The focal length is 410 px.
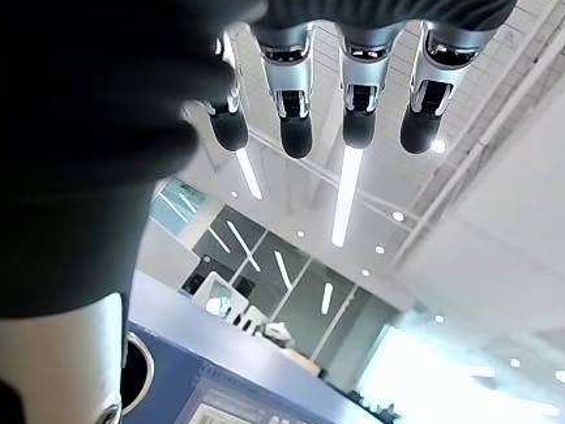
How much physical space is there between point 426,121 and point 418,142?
0.048ft

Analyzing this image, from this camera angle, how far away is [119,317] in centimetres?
7.1

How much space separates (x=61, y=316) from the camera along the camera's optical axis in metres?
0.059

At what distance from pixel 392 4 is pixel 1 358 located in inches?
3.85

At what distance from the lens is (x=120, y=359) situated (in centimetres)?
7.7

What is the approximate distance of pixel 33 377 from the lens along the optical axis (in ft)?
0.206

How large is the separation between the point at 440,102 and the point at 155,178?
0.496 feet

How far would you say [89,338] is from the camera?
0.213ft

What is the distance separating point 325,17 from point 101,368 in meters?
0.082

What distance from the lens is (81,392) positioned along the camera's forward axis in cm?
6.9

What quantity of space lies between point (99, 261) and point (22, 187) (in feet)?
0.055

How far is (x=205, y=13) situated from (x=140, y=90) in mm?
14

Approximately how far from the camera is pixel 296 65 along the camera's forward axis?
16.1 centimetres

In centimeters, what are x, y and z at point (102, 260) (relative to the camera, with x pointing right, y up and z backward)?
(-2.7, -0.7, -6.1)

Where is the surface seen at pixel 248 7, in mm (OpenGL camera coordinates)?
(-5, 30, -63)

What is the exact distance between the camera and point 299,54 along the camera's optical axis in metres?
0.154

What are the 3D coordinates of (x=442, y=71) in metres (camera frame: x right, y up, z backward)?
(0.058, 0.051, -0.155)

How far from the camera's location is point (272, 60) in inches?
6.06
